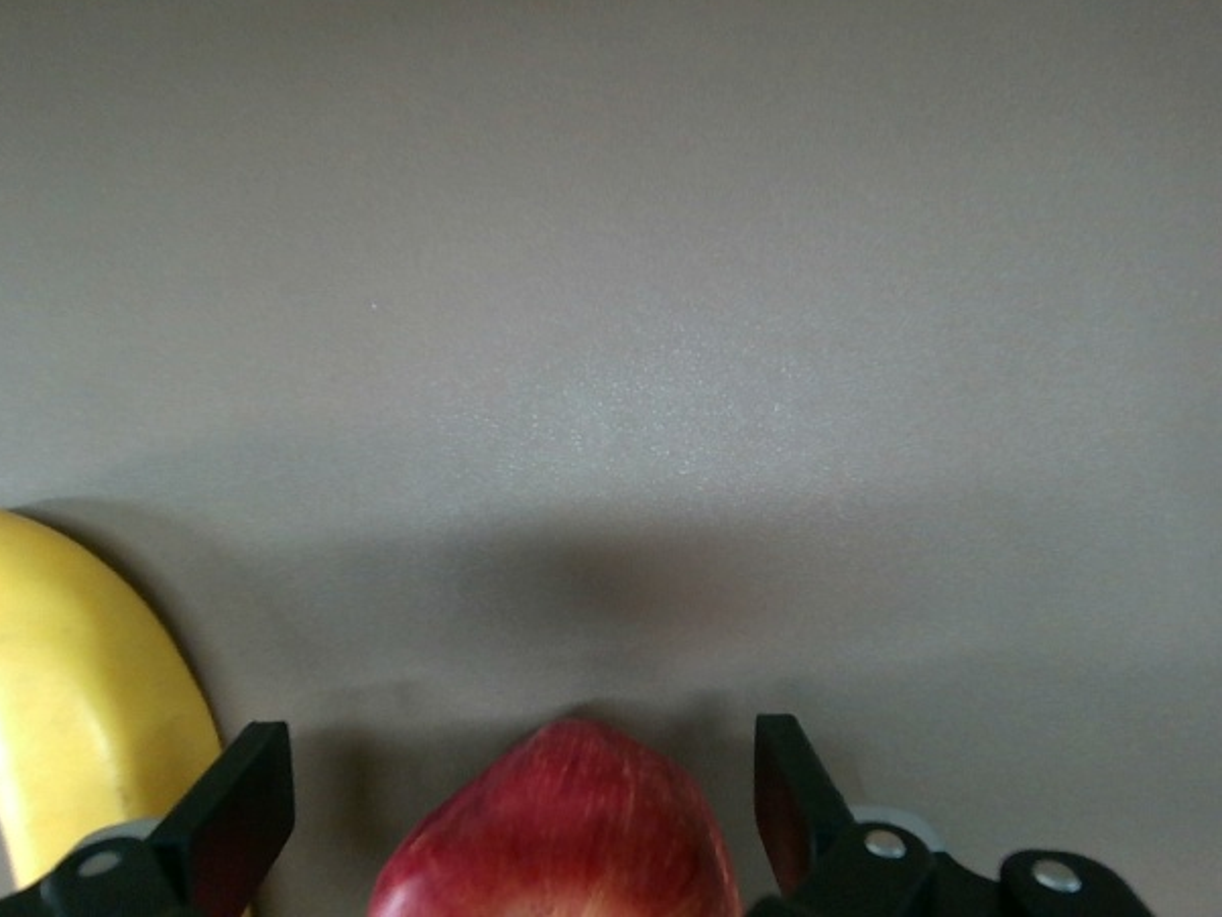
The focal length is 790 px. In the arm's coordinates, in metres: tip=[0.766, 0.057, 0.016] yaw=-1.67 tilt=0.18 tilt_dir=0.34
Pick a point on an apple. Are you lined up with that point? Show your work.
Apple: at (582, 824)
Where the gripper would land: (528, 735)
Offset right in the image ≈ 0.014 m
Offset up in the image ≈ -0.007 m
Image right, in the arm's axes = (cos(yaw), sin(yaw)) = (cos(-1.67), sin(-1.67)) = (-0.099, -0.995)
Image up, in the arm's axes = (-sin(yaw), cos(yaw)) = (0.995, -0.099)
Move = offset right × image right + offset up × image up = 0.014 × (-0.099, -0.995) + (-0.007) × (0.995, -0.099) = (-0.008, -0.013) m
Target = tip + move = (0.766, 0.057) + (-0.008, -0.013) = (0.758, 0.044) m
Distance to move = √((-0.008)² + (-0.013)²) = 0.015 m
Lined up (within 0.02 m)? 0.015 < 0.02, so yes
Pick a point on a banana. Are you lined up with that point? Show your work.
Banana: at (76, 704)
Where the gripper would land: (528, 735)
Offset right in the image ≈ -0.092 m
Offset up in the image ≈ 0.009 m
Image right, in the arm's axes = (cos(yaw), sin(yaw)) = (cos(-1.67), sin(-1.67)) = (-0.099, -0.995)
Image up, in the arm's axes = (-sin(yaw), cos(yaw)) = (0.995, -0.099)
Move = offset right × image right + offset up × image up = -0.092 × (-0.099, -0.995) + 0.009 × (0.995, -0.099) = (0.018, 0.091) m
Target = tip + move = (0.766, 0.057) + (0.018, 0.091) = (0.784, 0.148) m
Distance to move = √(0.018² + 0.091²) = 0.093 m
Lined up (within 0.02 m)? 0.093 ≥ 0.02, so no
